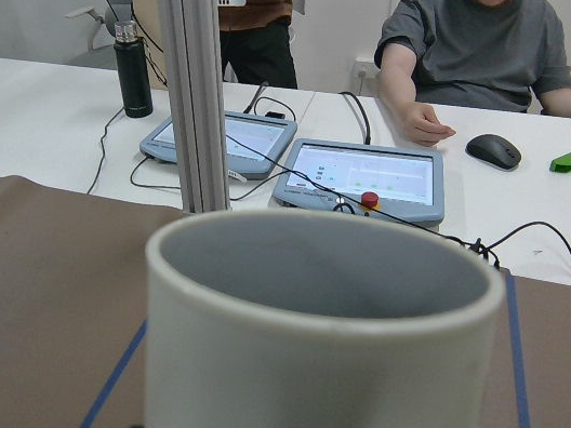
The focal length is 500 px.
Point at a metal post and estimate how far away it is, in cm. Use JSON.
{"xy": [191, 62], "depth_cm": 57.9}
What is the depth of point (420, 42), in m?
1.384
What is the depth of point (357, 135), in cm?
113.5
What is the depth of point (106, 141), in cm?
115.3
